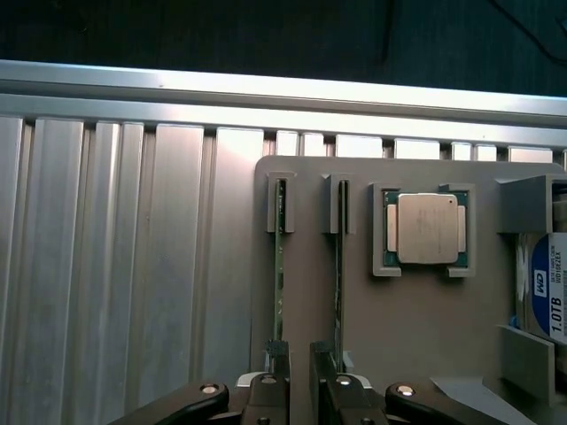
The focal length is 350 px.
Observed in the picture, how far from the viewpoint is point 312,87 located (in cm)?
23.6

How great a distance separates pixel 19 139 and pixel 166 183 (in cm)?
10.1

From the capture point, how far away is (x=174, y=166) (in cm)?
23.1

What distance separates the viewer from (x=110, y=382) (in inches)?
8.75

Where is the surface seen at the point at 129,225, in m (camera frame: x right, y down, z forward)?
(-0.101, 0.006, 0.229)

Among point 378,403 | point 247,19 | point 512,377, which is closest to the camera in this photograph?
point 378,403

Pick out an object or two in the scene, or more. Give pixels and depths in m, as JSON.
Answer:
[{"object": "hard drive", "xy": [550, 296], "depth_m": 0.192}, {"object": "processor", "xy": [425, 228], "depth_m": 0.211}, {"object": "grey holder", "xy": [407, 328], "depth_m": 0.221}]

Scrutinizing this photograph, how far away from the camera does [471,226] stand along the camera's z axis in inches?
8.42

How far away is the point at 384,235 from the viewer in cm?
21.4

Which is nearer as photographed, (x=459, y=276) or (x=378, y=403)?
(x=378, y=403)

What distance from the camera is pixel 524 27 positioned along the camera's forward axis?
1152mm

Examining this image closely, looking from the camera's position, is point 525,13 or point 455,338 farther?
point 525,13

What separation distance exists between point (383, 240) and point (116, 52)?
115.5cm

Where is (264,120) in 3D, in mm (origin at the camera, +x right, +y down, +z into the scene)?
(-12, -64, 234)

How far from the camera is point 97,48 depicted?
1067 millimetres

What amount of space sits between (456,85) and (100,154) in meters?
1.19

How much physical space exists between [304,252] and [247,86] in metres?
0.12

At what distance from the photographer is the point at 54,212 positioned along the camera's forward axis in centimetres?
22.6
